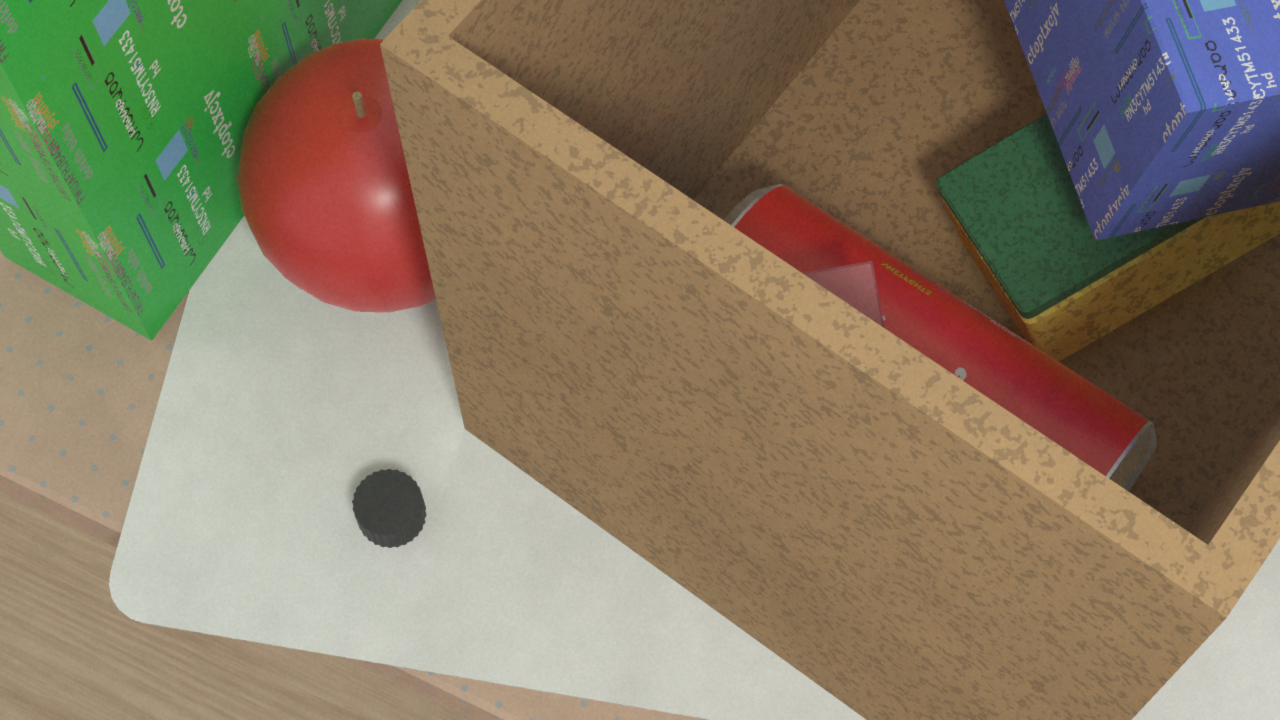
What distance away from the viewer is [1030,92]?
0.673 meters

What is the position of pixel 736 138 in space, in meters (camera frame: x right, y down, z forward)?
(0.030, -0.069, 0.659)

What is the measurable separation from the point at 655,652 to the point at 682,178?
142 mm

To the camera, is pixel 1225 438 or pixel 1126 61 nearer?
pixel 1126 61

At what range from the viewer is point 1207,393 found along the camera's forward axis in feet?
2.077

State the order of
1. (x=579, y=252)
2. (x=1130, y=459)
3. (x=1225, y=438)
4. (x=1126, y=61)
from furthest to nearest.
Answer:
(x=1225, y=438), (x=1130, y=459), (x=1126, y=61), (x=579, y=252)

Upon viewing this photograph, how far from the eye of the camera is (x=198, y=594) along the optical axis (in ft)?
2.010

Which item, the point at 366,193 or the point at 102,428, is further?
the point at 102,428

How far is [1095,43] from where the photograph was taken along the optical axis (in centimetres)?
54.4

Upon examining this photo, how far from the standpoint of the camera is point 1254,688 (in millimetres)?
601

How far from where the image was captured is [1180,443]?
62.7 centimetres

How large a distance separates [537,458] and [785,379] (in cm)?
18.6

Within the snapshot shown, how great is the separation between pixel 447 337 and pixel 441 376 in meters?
0.074

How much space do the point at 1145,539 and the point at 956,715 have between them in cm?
16.1

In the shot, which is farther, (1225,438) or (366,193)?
(1225,438)

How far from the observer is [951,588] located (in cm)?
46.5

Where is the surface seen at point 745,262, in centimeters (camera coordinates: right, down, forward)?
(2.1, -1.9, 41.0)

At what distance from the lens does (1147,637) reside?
1.359ft

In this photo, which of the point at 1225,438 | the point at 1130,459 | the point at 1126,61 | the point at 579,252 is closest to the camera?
the point at 579,252

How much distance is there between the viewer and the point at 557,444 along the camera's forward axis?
580 millimetres

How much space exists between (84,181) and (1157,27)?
0.278 metres

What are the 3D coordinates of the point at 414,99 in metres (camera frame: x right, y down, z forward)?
(-0.047, -0.055, 0.442)

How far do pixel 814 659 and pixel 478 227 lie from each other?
0.176 m
